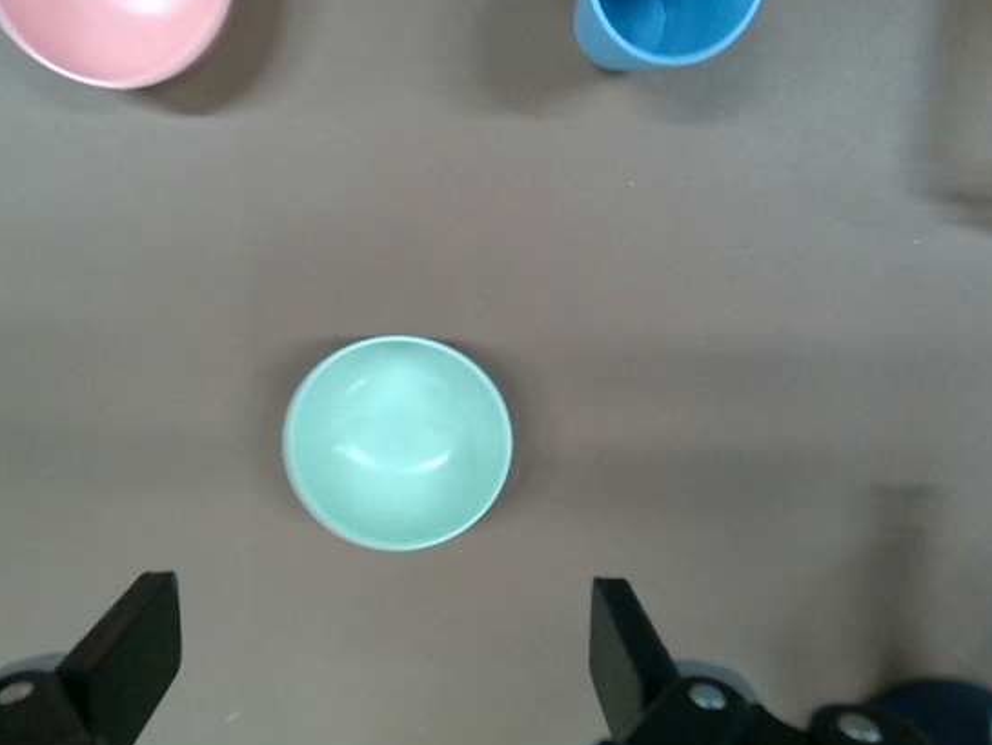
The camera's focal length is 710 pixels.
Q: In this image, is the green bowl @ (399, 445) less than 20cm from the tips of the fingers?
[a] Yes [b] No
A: b
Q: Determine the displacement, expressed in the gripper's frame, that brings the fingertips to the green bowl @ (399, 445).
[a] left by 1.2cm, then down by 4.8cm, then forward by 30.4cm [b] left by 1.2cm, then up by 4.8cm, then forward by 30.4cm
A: a
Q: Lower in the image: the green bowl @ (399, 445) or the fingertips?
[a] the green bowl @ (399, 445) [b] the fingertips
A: b
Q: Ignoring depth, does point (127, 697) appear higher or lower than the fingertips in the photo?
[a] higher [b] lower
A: b
